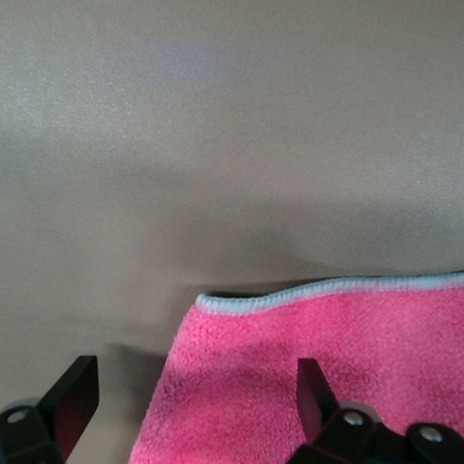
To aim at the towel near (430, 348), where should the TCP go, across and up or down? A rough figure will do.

Right by 10cm, up by 1cm.

